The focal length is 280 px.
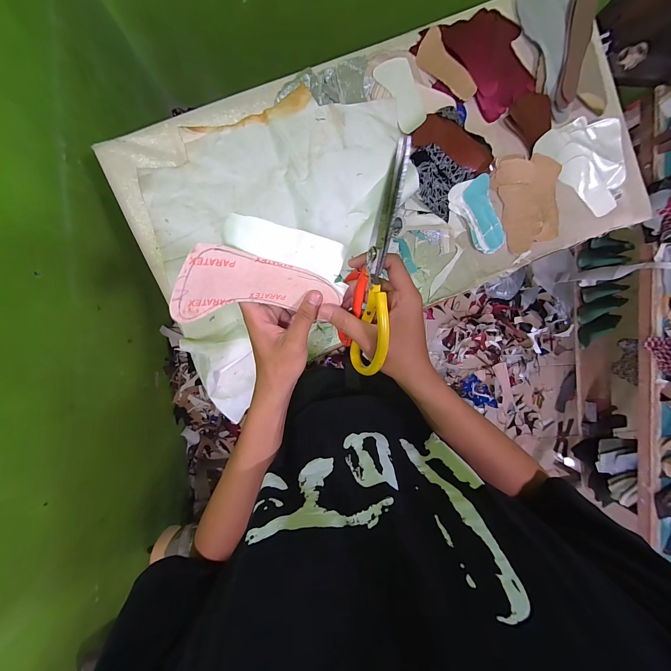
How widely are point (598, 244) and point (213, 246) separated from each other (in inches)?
64.44

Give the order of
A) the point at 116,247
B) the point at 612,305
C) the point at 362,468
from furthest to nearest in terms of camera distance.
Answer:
the point at 612,305
the point at 116,247
the point at 362,468

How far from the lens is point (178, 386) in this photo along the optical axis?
4.125ft

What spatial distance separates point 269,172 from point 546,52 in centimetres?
69.5

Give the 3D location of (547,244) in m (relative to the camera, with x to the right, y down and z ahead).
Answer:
(0.534, -0.229, 0.711)

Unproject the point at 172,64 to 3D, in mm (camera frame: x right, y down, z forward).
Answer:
(-596, -991, 1030)

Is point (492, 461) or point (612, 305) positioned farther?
point (612, 305)

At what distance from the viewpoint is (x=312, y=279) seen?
0.951 ft

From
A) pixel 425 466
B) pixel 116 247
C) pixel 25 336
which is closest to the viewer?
pixel 425 466

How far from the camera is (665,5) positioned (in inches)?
43.50

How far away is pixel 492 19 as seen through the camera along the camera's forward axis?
0.636 m

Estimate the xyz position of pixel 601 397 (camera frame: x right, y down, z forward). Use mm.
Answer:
(1258, 294, 1334)

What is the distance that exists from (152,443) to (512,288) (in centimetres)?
171.5

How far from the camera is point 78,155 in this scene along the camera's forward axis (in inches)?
29.56

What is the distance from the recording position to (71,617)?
0.658 m

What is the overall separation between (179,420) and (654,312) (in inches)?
73.79

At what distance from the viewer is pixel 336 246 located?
0.286m

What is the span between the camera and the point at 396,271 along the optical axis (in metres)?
0.273

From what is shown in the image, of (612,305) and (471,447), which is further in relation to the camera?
(612,305)

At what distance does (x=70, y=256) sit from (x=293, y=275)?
78.0 cm

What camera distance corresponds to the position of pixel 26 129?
60.5cm

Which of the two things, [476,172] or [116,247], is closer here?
[476,172]

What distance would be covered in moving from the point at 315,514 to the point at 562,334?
1.849 meters
